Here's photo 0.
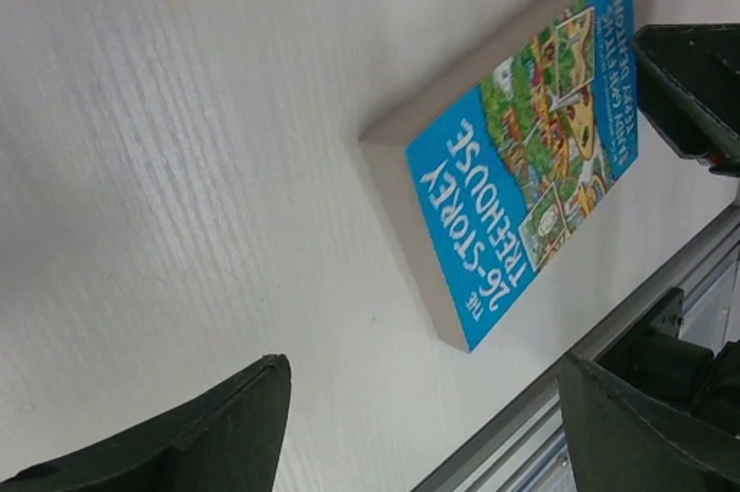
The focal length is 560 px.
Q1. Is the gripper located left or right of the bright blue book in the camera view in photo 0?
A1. left

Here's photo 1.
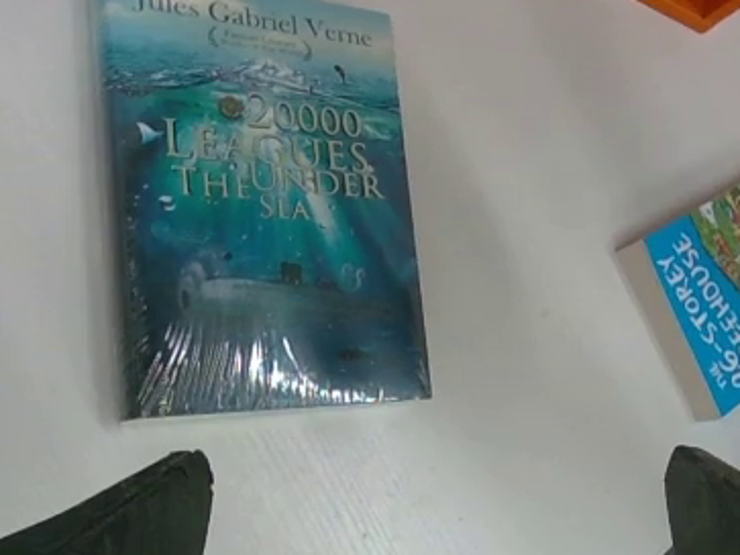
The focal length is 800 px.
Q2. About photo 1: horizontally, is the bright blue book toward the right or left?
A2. left

